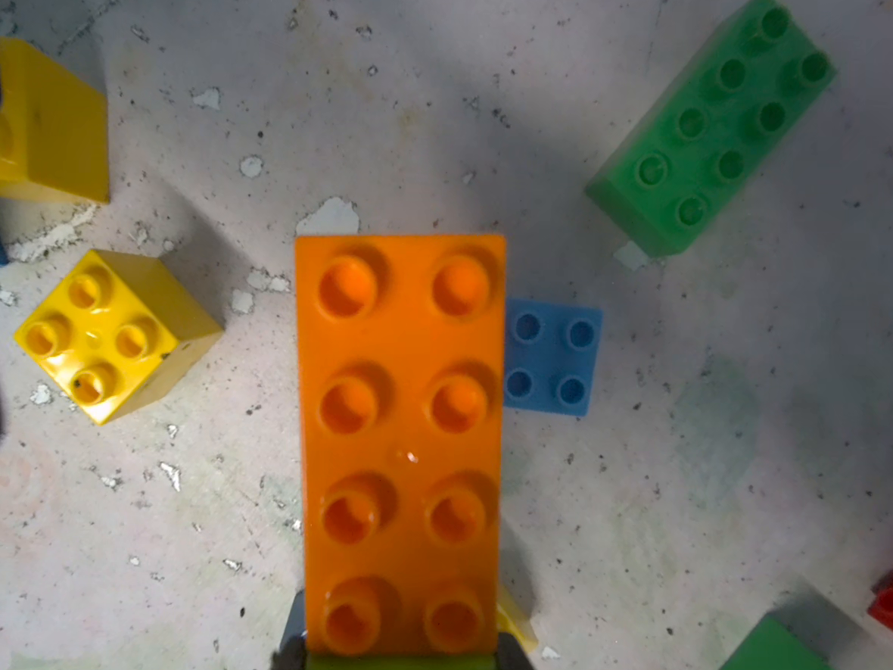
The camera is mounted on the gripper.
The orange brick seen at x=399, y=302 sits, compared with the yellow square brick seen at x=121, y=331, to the right in the photo.
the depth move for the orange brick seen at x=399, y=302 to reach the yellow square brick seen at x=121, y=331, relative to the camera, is farther
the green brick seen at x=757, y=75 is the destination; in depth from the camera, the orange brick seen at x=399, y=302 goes farther
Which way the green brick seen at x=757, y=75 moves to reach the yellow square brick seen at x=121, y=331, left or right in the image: left.
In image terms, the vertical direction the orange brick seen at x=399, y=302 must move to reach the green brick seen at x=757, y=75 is up.
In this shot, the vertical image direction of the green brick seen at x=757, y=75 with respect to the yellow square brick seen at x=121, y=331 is up.
